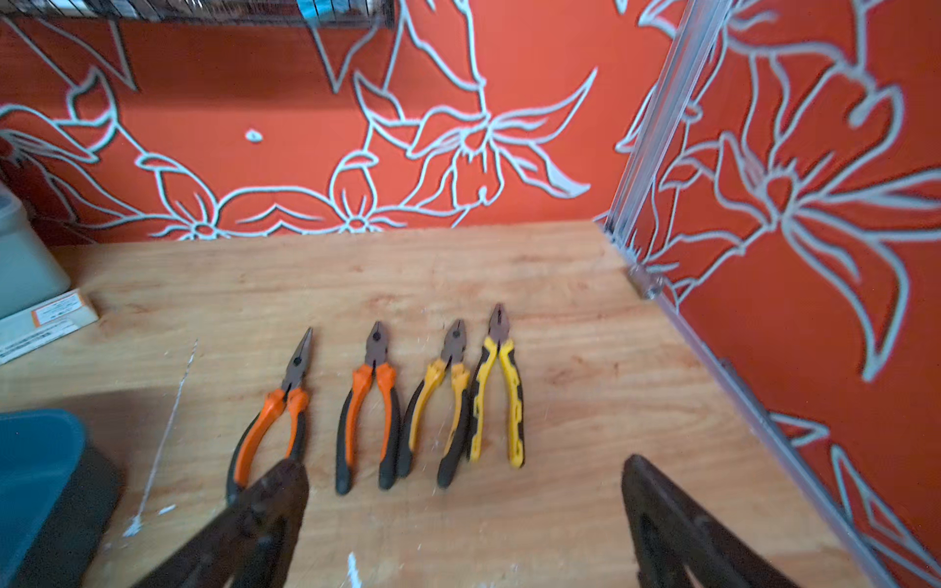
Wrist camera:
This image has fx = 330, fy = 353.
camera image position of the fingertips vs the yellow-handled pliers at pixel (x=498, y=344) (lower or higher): lower
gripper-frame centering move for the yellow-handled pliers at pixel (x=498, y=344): right: 4cm, then down: 13cm
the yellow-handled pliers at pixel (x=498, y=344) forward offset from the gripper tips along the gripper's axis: 25cm
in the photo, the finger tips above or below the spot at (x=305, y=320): below
